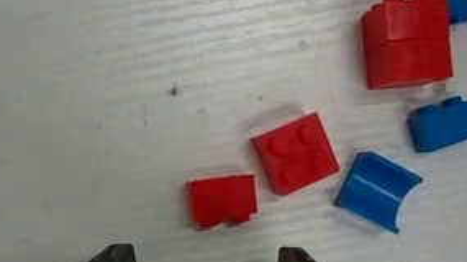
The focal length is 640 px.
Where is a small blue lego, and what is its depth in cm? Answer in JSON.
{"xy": [376, 185], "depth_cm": 16.3}
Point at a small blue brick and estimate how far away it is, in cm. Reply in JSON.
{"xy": [449, 123], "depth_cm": 16.4}
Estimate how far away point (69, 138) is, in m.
0.155
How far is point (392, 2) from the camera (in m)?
0.152
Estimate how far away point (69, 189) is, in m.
0.155
